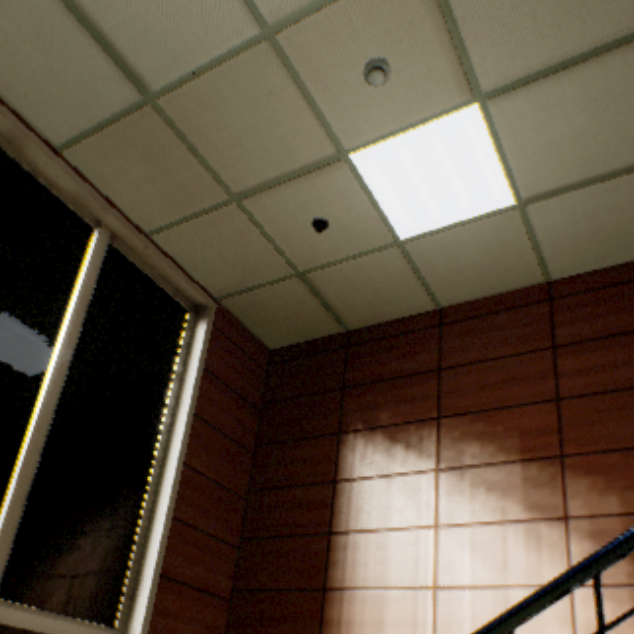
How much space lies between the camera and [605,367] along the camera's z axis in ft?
16.6

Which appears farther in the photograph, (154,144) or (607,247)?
(607,247)

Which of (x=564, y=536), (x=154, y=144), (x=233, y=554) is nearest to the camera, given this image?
(x=564, y=536)

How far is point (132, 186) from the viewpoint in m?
5.35

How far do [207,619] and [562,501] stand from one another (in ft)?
10.3

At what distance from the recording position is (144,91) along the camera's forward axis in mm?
4664

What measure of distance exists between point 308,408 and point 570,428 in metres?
2.55

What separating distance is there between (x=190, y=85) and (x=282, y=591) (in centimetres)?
407

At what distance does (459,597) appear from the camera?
452 centimetres

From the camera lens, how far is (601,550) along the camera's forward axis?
6.23 ft

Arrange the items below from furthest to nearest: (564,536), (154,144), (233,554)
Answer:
1. (233,554)
2. (154,144)
3. (564,536)

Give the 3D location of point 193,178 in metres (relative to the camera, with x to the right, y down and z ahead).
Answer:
(-0.98, -1.04, 5.22)

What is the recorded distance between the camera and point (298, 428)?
6.29 meters

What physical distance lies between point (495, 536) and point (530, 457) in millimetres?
693

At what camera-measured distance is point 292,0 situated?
4072mm

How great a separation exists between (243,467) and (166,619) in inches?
68.9

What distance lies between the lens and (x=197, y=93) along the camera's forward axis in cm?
462

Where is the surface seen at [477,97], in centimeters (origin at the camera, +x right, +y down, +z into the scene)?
(104, -137, 445)

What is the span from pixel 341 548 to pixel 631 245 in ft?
11.4

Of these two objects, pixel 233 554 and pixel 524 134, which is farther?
pixel 233 554

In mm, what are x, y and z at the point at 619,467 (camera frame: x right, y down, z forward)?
(2208, 1125, 4532)

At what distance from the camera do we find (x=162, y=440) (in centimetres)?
552
